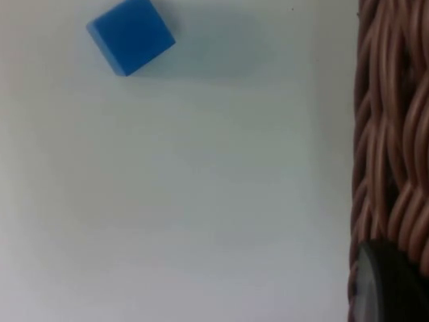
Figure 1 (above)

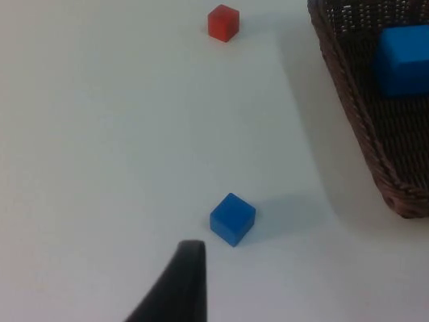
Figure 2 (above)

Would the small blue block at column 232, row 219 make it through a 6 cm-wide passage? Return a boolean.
True
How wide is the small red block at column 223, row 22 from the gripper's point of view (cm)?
3.8 cm.
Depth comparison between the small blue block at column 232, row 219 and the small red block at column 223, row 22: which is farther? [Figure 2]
The small red block.
